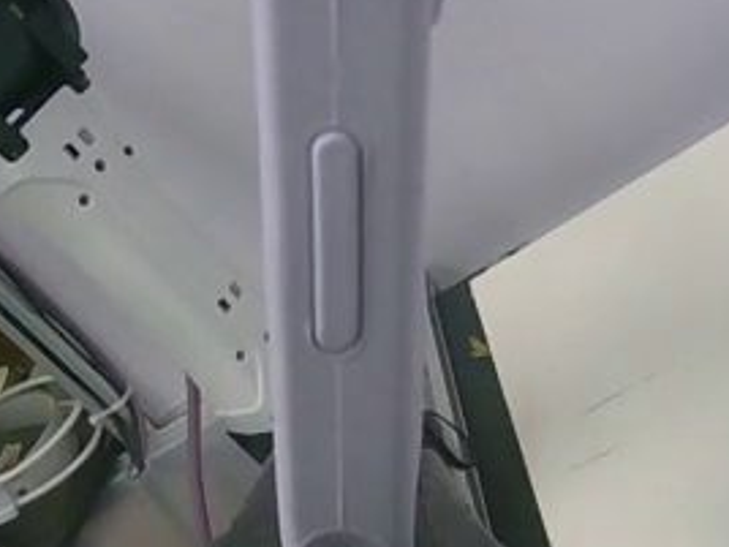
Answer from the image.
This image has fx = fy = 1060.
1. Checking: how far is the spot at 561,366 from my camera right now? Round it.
70 cm
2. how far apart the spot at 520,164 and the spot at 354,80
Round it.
82 cm
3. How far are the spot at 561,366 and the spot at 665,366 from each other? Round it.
8 cm
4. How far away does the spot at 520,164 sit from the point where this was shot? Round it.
89 cm
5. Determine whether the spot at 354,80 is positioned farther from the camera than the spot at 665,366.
no
